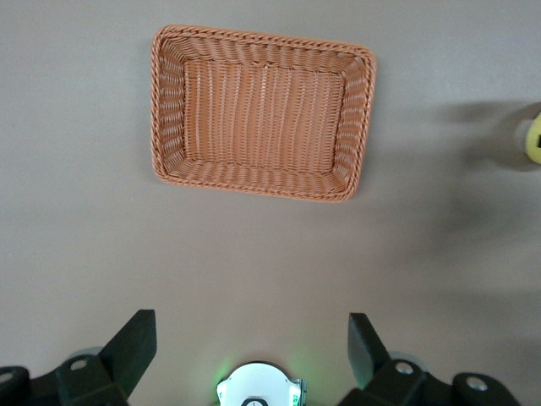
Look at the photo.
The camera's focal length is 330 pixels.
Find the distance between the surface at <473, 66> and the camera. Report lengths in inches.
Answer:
21.3in
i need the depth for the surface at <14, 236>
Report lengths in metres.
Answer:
0.647m
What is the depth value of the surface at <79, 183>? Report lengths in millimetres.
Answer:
615mm
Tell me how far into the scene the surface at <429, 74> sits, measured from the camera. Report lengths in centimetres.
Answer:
54.5cm
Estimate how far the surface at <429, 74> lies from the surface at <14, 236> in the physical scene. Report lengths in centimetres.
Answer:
83.3cm
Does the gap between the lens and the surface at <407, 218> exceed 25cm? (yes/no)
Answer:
Yes
